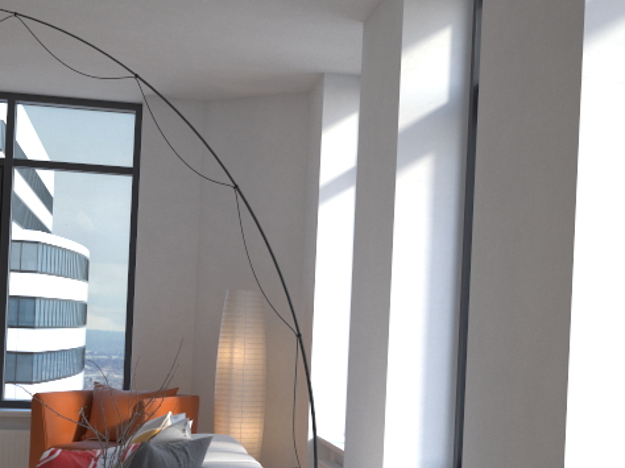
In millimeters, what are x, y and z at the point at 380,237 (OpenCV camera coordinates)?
(336, 20, 5779)

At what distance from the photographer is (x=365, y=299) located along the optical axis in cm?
604

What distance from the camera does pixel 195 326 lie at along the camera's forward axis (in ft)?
29.3

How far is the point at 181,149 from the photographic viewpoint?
903 centimetres

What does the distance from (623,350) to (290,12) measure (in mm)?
3724

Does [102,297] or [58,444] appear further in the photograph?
[102,297]

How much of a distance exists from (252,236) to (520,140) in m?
5.07

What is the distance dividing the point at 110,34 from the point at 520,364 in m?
4.37

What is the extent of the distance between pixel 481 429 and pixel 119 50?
448cm

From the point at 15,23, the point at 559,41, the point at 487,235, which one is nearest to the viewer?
the point at 559,41

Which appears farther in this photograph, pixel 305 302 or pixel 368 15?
pixel 305 302

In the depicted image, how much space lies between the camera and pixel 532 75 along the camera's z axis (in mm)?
3670

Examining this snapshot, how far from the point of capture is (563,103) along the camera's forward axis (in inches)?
133

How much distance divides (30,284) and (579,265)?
6706 mm

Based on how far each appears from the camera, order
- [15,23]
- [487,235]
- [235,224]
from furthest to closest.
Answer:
[235,224] → [15,23] → [487,235]

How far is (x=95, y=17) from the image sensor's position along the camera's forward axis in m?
6.84

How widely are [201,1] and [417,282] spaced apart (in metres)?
2.01

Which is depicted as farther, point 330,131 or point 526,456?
point 330,131

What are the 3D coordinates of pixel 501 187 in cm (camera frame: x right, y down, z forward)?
(63, -15, 390)

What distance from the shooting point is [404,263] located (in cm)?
549

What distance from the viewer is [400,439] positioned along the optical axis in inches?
213

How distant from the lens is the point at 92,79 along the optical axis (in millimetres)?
8552

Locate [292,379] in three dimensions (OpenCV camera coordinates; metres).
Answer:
(-0.15, 1.04, 8.36)
